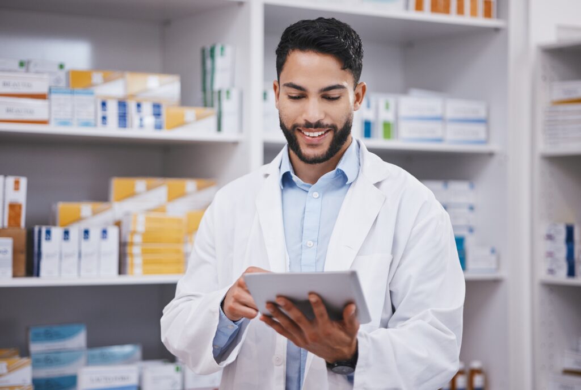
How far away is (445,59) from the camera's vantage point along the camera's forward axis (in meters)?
3.47

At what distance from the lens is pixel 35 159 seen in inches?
117

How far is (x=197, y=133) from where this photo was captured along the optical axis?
2.69m

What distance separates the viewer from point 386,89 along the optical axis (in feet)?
12.0

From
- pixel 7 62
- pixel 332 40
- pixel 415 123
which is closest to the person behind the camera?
pixel 332 40

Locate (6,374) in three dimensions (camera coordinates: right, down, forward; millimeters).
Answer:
(-960, 608, 2414)

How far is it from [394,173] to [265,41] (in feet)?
5.55

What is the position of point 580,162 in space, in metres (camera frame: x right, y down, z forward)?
(1.29, -0.15, 3.18)

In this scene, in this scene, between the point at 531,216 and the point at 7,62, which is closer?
the point at 7,62

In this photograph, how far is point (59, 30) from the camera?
3020 millimetres

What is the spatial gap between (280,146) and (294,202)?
4.16 ft

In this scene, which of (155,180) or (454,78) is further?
(454,78)

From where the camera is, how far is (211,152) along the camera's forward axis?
297cm

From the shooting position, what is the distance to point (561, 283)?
301 cm

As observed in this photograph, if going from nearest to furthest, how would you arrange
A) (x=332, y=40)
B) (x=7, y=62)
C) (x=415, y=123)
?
(x=332, y=40)
(x=7, y=62)
(x=415, y=123)

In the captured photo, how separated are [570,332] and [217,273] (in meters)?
1.98

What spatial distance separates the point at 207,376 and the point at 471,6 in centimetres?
193

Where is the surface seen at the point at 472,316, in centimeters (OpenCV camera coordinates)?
(84, 56, 329)

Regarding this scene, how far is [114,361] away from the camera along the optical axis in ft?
8.89

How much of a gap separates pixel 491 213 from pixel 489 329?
0.52m

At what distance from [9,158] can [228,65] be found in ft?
3.25

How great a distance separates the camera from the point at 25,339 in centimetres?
294

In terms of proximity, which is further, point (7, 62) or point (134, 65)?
point (134, 65)
